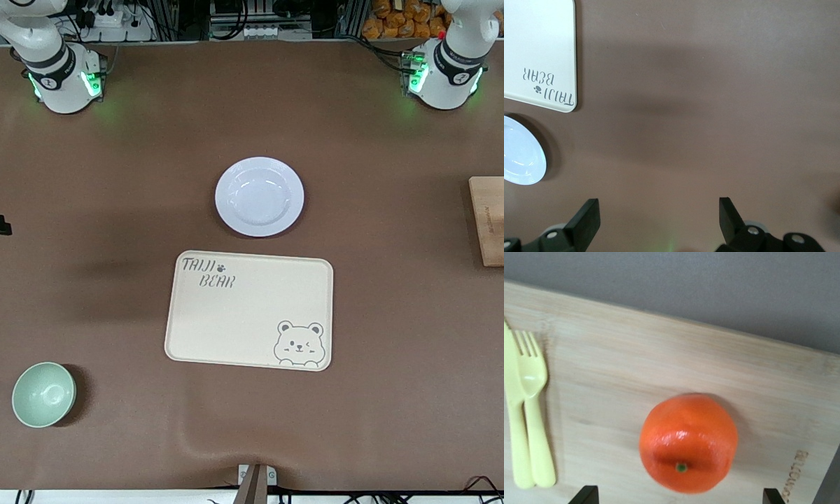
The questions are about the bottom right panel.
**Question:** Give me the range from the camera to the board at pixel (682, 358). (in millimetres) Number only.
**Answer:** 225

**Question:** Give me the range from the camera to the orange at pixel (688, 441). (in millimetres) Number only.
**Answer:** 189

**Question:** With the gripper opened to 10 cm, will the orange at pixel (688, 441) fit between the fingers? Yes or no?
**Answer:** yes

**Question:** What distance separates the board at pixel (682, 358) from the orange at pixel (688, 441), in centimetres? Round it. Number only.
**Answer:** 7

